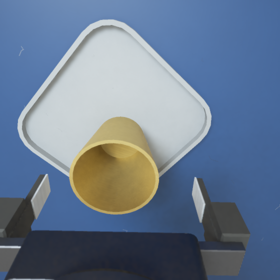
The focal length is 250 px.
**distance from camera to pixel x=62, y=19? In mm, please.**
The depth is 246 mm.

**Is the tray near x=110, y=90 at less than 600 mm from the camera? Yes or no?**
Yes

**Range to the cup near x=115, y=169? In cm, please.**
Its depth is about 29 cm.

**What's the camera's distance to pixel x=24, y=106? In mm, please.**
285 mm or so.

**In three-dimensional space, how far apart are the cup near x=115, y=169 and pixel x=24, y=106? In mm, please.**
Around 126 mm, point to point.

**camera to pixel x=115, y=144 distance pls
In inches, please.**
Looks like 12 in.

